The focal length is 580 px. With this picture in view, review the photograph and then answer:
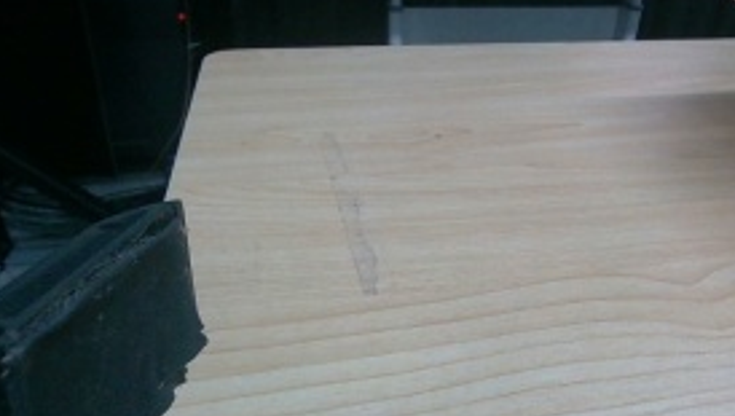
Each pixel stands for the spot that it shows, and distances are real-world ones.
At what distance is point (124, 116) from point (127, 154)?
0.083 meters

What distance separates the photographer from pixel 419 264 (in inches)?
8.81

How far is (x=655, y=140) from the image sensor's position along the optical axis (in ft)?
1.034

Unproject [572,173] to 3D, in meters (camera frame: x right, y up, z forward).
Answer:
(0.103, 0.017, 0.284)

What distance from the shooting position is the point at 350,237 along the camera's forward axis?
24.0cm

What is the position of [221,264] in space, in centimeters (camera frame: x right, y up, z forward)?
(-5.4, -2.1, 22.5)

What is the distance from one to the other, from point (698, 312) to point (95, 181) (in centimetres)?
134.2

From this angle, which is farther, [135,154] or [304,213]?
[135,154]

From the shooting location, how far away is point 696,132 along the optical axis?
12.77 inches

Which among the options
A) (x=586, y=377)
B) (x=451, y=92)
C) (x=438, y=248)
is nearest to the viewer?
(x=586, y=377)

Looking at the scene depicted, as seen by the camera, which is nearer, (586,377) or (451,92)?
(586,377)

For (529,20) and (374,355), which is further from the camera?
(529,20)

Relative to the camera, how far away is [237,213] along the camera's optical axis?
0.257 meters

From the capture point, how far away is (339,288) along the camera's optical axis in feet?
0.698

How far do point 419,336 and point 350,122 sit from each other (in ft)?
0.577

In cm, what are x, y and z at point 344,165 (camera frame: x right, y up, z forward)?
(-1.1, 2.1, 29.3)

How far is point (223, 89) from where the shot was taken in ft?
1.252

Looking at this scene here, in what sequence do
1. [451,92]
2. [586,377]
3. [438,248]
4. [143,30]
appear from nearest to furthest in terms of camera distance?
[586,377]
[438,248]
[451,92]
[143,30]

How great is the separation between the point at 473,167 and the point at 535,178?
1.23 inches

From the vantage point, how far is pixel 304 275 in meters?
0.219

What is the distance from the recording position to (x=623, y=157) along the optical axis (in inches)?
11.75

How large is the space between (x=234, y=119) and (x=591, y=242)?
0.693 ft

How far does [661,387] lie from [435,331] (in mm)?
71
